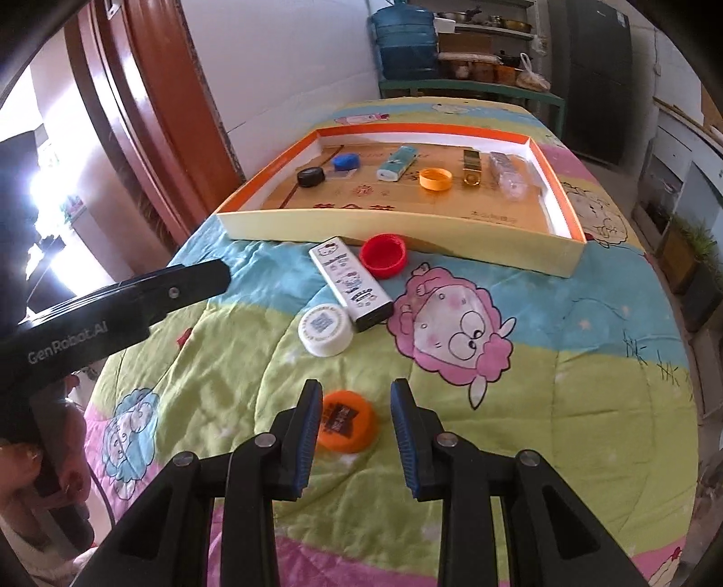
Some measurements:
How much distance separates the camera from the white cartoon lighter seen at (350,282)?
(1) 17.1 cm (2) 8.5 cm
1
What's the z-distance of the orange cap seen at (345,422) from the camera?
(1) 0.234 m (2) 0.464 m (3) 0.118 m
3
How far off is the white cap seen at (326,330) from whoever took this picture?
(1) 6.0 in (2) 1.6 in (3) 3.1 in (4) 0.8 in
1
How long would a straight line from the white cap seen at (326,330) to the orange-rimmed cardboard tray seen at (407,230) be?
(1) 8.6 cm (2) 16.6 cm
1
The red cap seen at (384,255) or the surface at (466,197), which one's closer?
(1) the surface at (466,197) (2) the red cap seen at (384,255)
2
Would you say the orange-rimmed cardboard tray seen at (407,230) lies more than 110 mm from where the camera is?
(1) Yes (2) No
1
